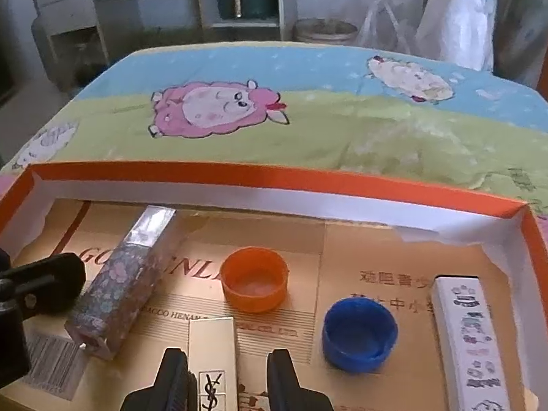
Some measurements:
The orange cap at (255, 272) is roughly 3.0 cm across.
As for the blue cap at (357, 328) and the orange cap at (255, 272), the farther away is the orange cap.
